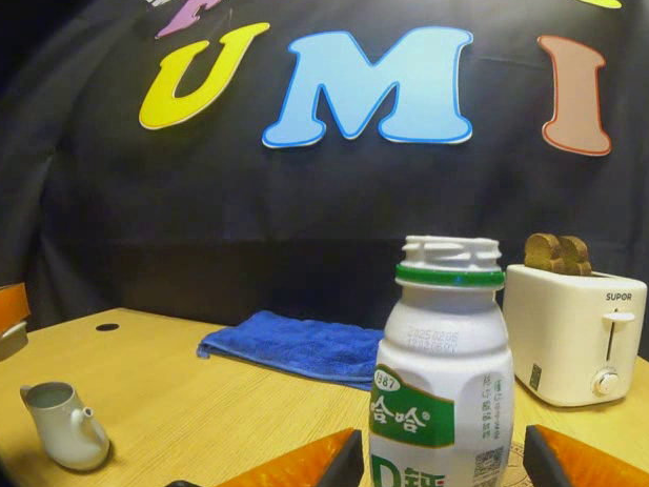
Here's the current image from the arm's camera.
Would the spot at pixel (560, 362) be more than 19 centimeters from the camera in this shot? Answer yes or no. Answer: yes
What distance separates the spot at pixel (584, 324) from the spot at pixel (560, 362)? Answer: 5.2 centimeters
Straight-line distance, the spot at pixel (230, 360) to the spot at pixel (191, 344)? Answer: 12.2 centimeters
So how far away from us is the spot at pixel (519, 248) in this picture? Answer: 46.3 centimeters
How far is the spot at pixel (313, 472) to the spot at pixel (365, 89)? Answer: 59.3 centimeters
